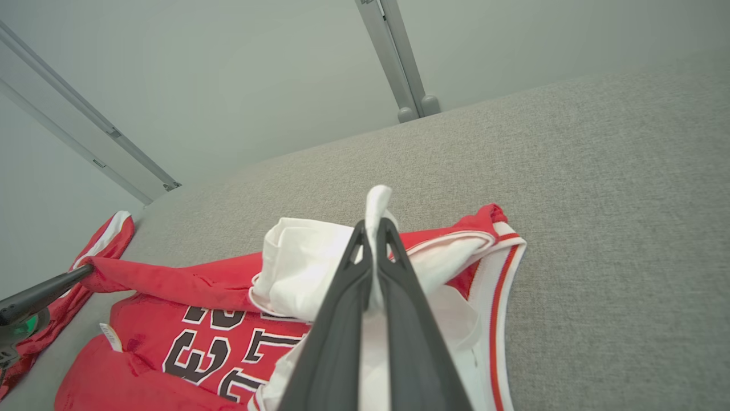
> Which lies at the greater depth: pixel <132, 266> or pixel <604, 157>?
pixel <132, 266>
> Relative to the camera, is pixel <457, 105> farther off than pixel <92, 116>? Yes or no?
No
> Tell me the distance between the camera and pixel <170, 111>. In inches, please. Leave out the unit.
32.5
> Compute the depth of pixel <325, 97> in camera coordinates. In inches, please. Leave out the unit.
27.0
> How far is pixel <145, 97> from where the picture was taken, in inches? Leave out the unit.
31.8
